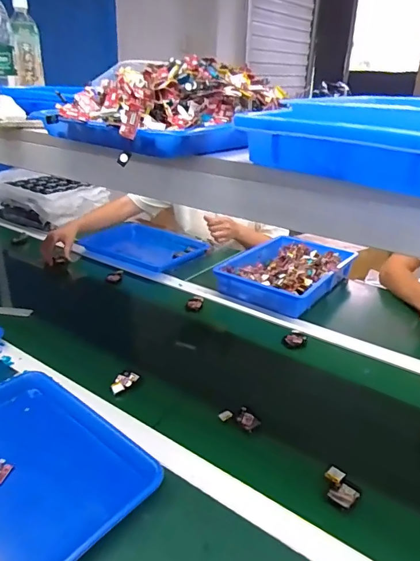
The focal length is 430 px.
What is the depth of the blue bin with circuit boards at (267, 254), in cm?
110.2
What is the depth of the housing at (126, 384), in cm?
75.4
